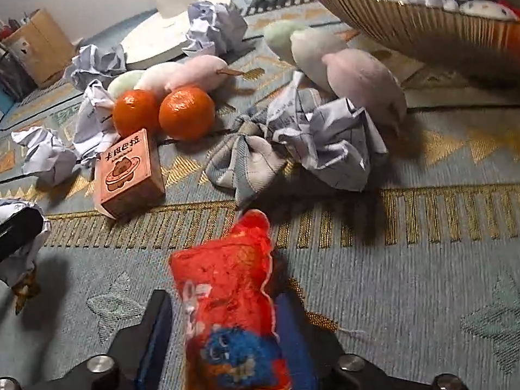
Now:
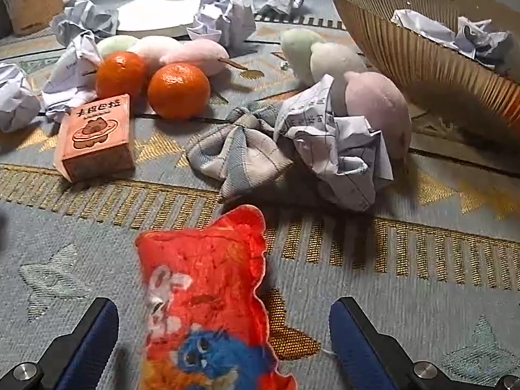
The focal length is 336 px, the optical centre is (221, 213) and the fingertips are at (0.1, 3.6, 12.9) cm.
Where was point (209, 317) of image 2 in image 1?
[225, 317]
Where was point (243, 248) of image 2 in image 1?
[254, 250]
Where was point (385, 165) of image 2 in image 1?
[377, 139]
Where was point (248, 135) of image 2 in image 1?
[249, 142]
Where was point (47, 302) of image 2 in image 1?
[113, 324]
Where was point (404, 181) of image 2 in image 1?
[407, 146]
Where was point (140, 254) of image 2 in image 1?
[173, 272]
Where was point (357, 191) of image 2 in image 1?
[346, 176]
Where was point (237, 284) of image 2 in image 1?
[249, 284]
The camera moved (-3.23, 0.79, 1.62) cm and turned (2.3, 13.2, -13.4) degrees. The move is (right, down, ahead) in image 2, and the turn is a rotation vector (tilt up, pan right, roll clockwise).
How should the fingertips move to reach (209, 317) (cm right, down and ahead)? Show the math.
Match in image 1: (225, 317)
Lens distortion: small
Corrected for the turn = (225, 317) rotated by (-2.3, -13.2, 13.4) degrees = (119, 324)
Shift in x = 119 − 209 = -90 px
Pixels from centre = 119 − 221 = -102 px
Depth = (focal length × move right − pixels from centre × move ahead) ÷ shift = (336 × (-3.23) − (-102) × 1.62) ÷ (-90) = (-1085.28 − (-165.24)) ÷ (-90) = -920.04 ÷ (-90) = 10.2 cm
Right of the camera = (x − centre x) × depth ÷ focal length = (209 − 221) × 10.2 ÷ 336 = -0.4 cm
Down from the camera = (y − centre y) × depth ÷ focal length = (317 − 213) × 10.2 ÷ 336 = 3.2 cm
Offset = (right, down, depth) − fingertips = (-0.4, 3.2, 10.2) − (0.1, 3.6, 12.9) = (-0.5, -0.4, -2.7) cm
Is that point where the fingertips would close? maybe
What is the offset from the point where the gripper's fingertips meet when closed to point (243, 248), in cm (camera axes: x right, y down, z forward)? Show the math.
Match in image 1: (254, 250)
Lens distortion: small
Corrected for the turn = (254, 250) rotated by (-2.3, -13.2, 13.4) degrees = (166, 262)
Shift in x = 166 − 243 = -77 px
Pixels from centre = 166 − 221 = -55 px
Depth = (focal length × move right − pixels from centre × move ahead) ÷ shift = (336 × (-3.23) − (-55) × 1.62) ÷ (-77) = (-1085.28 − (-89.1)) ÷ (-77) = -996.18 ÷ (-77) = 12.9 cm
Right of the camera = (x − centre x) × depth ÷ focal length = (243 − 221) × 12.9 ÷ 336 = 0.8 cm
Down from the camera = (y − centre y) × depth ÷ focal length = (248 − 213) × 12.9 ÷ 336 = 1.3 cm
Offset = (right, down, depth) − fingertips = (0.8, 1.3, 12.9) − (0.1, 3.6, 12.9) = (0.7, -2.3, 0.0) cm
Is that point where the fingertips would close? no
